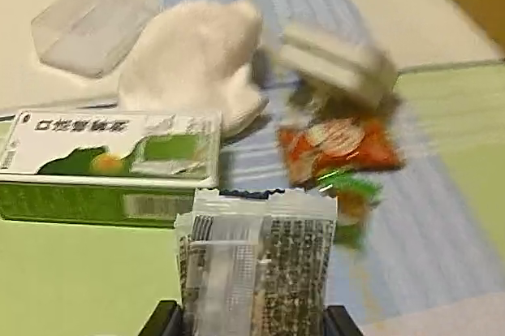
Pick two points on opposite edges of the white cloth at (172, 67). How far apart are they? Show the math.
Actual size ≈ 7.4 cm
Edge pixels: (122, 67), (251, 67)
Apparent size = 251 - 122 = 129 px
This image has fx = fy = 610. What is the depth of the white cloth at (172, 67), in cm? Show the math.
Depth = focal length × actual size / apparent size = 610 × 7.4 / 129 = 35.0 cm
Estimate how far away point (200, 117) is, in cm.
31.7
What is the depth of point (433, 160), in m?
0.341
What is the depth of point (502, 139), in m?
0.356
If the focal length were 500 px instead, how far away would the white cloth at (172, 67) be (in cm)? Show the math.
Depth = focal length × actual size / apparent size = 500 × 7.4 / 129 = 28.7 cm
